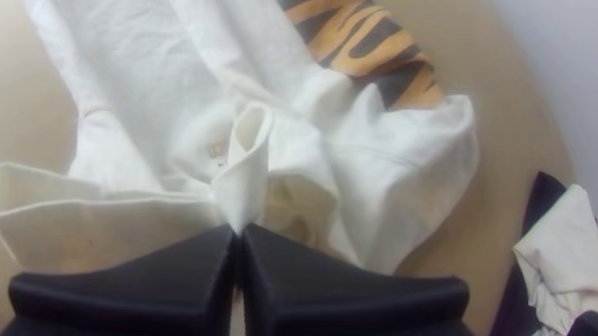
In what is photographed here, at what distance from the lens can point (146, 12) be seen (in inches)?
9.11

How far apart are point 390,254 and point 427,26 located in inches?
10.05

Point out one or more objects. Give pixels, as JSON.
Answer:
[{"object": "shirt", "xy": [244, 166]}]

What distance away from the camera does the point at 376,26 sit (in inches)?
9.32

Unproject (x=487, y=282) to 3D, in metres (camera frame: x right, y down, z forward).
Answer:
(0.205, 0.121, 0.288)

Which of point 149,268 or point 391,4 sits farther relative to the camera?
point 391,4

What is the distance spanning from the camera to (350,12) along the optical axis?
0.276m

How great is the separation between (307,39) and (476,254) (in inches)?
10.33

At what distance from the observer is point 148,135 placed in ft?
0.689

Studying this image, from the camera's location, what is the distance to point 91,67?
208 millimetres

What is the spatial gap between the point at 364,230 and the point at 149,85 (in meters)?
0.187

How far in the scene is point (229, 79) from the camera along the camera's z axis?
22.9 centimetres

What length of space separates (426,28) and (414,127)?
178 mm

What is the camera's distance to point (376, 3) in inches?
12.09

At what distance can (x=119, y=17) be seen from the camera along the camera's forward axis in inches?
8.82

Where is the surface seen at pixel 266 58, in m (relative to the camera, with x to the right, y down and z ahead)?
(-0.024, -0.087, 0.247)

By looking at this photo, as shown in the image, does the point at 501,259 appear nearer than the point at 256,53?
No

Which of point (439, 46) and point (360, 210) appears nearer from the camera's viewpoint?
point (360, 210)
